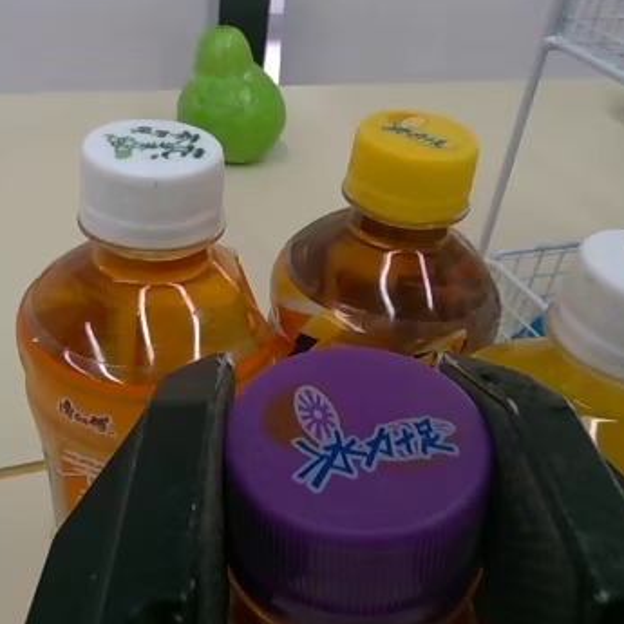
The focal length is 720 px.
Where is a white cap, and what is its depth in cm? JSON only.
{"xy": [151, 172], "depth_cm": 13.4}
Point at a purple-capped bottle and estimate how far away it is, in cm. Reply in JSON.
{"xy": [355, 451], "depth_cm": 7.7}
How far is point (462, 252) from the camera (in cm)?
18.3
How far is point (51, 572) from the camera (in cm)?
6.2
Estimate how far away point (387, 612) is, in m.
0.072
